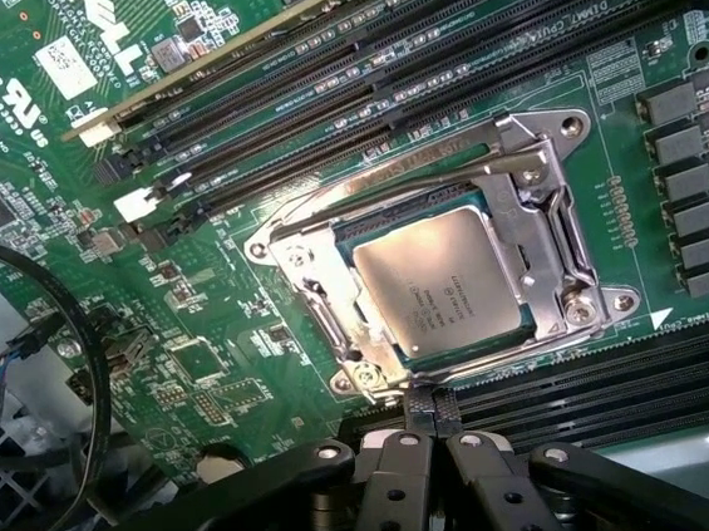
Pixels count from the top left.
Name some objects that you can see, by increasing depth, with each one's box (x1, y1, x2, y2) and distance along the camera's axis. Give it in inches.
1. silver CPU processor: [245, 109, 640, 400]; 5.3 in
2. metal CPU socket: [353, 206, 521, 358]; 5.5 in

